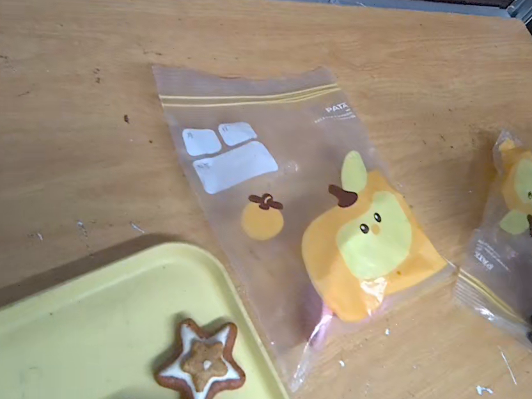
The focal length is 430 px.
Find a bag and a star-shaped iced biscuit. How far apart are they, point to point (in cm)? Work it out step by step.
Bag: at (318, 231), depth ≈ 30.2 cm
Star-shaped iced biscuit: at (203, 373), depth ≈ 24.8 cm
Gap across the image ≈ 9.6 cm
Depth gap = 30.2 - 24.8 = 5.4 cm
Distance = √(gap across the image² + depth gap²) = √(9.6² + 5.4²) = 11.0 cm
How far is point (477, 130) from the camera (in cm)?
50.7
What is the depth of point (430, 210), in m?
0.409
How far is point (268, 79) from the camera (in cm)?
38.7
